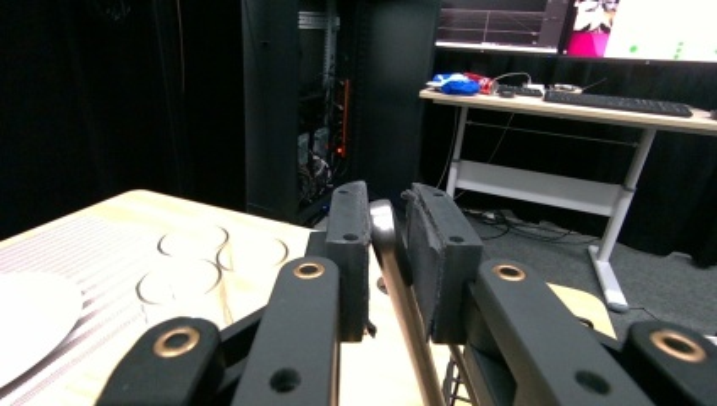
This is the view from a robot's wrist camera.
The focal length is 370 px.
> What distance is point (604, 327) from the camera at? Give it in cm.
about 41.6 cm
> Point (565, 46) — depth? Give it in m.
about 1.475 m
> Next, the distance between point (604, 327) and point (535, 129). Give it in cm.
about 149.5 cm
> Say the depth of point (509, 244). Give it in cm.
about 182.4 cm
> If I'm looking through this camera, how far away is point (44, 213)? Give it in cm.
about 121.3 cm
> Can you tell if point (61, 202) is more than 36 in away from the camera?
yep
